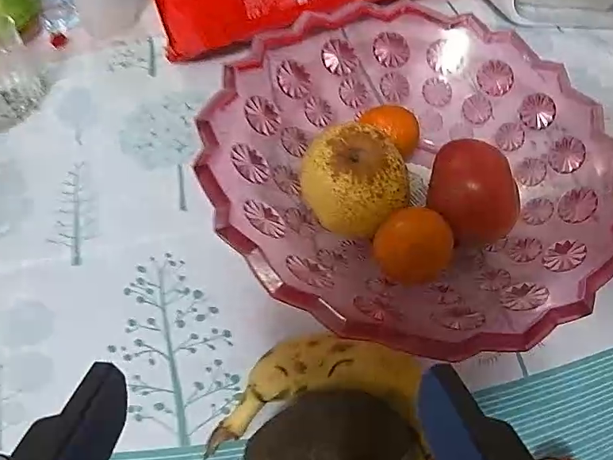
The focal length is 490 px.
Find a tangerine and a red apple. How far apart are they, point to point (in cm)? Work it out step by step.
Tangerine: pixel (416, 240), depth ~ 25.8 cm
Red apple: pixel (473, 190), depth ~ 26.2 cm
Offset across the image ~ 4.7 cm
Depth offset = 26.2 - 25.8 = 0.4 cm
Total distance = sqrt(offset across the image**2 + depth offset**2) = sqrt(4.7**2 + 0.4**2) = 4.7 cm
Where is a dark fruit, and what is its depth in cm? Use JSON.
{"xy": [337, 444], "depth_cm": 21.2}
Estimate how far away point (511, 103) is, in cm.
32.4
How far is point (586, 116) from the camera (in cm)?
28.0
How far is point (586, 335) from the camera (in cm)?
26.9
